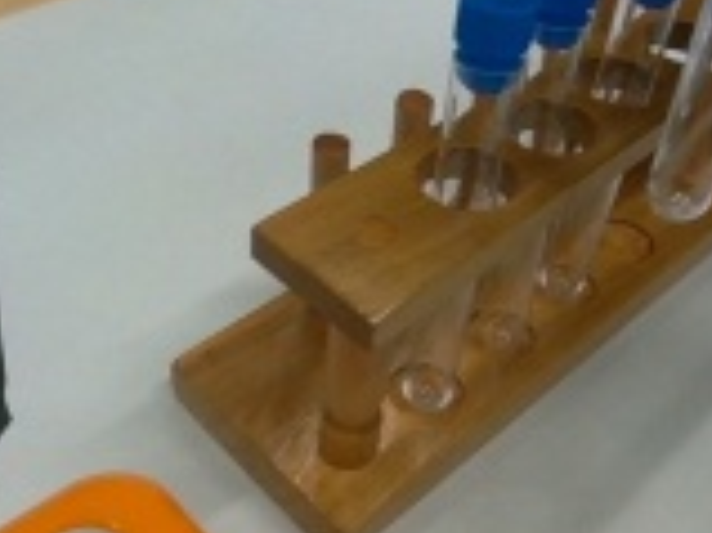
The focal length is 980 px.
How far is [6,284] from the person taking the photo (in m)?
0.295

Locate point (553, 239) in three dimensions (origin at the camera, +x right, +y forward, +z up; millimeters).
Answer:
(55, 273, 8)

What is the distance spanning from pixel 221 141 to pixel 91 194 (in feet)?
0.172

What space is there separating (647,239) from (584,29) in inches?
4.54

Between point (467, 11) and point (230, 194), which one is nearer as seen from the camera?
point (467, 11)

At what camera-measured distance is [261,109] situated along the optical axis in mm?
368

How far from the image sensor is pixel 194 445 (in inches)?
10.23

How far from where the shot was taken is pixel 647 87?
0.242 m

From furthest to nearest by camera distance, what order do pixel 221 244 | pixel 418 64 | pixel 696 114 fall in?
pixel 418 64 → pixel 221 244 → pixel 696 114

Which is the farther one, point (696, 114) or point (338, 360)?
point (338, 360)

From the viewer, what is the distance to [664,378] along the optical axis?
287 millimetres

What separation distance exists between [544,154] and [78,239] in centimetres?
16.1

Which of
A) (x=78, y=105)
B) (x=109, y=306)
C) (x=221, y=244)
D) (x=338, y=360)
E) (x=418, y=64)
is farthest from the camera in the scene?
(x=418, y=64)

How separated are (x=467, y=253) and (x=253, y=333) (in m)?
0.091

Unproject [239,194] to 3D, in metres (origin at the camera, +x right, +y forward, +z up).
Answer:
(-0.040, 0.332, 0.025)

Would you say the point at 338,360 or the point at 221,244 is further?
the point at 221,244

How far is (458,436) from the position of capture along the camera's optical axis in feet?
0.824

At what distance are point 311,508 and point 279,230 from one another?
75 mm

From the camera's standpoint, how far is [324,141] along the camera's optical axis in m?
0.239

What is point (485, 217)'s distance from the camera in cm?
20.2

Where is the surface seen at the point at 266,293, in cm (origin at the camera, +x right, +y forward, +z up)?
(-2.7, 30.0, -0.8)

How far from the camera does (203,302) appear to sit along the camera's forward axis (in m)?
0.296

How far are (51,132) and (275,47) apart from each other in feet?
0.331
